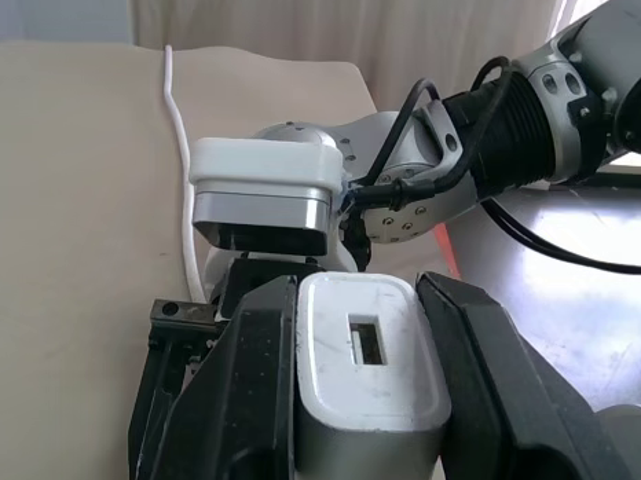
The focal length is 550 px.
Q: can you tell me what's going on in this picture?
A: a black gripper is holding a small white block with a usb port, with a silver robot arm and its black cables behind it over a beige surface.
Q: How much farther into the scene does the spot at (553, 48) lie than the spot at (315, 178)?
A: 11.1 centimetres
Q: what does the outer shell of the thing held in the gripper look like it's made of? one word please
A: plastic
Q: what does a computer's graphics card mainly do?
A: renders images for the display
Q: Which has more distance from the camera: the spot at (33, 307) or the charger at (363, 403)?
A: the spot at (33, 307)
